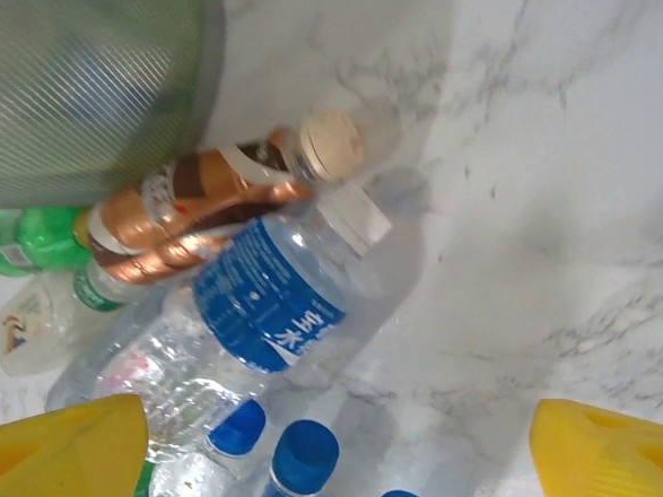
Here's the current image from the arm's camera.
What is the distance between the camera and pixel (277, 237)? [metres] 0.190 metres.
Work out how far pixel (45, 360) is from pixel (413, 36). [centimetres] 33.0 centimetres.
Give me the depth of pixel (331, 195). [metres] 0.205 metres.
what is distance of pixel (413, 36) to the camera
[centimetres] 20.5 centimetres.
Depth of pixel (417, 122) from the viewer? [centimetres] 20.7 centimetres.
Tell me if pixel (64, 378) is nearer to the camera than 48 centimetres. Yes.
